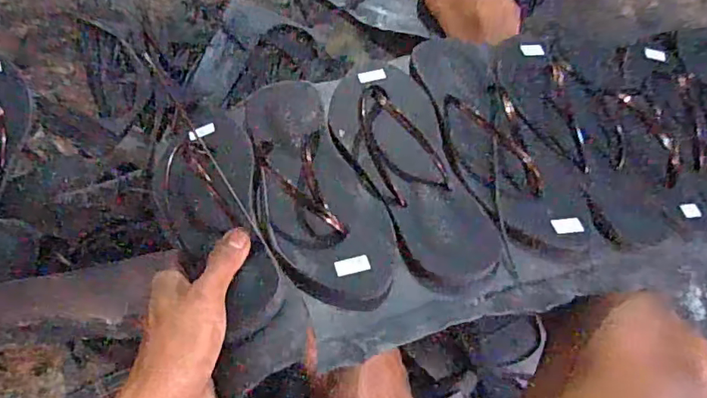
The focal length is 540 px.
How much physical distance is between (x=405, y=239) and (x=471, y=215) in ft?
0.184

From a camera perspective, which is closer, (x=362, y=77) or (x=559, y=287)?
(x=559, y=287)

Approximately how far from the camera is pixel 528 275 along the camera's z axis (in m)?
0.407

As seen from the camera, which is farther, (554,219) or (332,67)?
(332,67)

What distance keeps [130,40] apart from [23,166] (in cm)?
19.4

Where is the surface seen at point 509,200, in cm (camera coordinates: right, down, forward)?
(12.0, 0.2, 43.4)

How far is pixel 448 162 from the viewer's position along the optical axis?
0.447 m

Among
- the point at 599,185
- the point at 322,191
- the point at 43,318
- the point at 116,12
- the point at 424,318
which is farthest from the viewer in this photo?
the point at 116,12

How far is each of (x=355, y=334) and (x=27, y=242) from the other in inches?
17.11

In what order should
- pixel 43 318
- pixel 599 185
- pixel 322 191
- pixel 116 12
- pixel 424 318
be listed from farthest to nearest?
pixel 116 12, pixel 43 318, pixel 599 185, pixel 322 191, pixel 424 318

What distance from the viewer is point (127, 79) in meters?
0.620

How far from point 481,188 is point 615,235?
111 millimetres

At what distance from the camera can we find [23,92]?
60.6 cm

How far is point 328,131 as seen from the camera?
1.533 feet

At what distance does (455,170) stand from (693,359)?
211 mm

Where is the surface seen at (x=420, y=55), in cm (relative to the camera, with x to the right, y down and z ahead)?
(6.2, -13.7, 53.0)

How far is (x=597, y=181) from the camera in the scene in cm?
46.7

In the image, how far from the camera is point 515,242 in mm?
417

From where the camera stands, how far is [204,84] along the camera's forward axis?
61.8cm

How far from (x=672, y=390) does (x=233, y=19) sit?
55.7cm

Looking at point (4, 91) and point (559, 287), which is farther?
point (4, 91)

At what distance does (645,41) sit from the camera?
0.627 metres

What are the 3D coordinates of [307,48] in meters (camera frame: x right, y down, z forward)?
(-0.055, -0.174, 0.629)
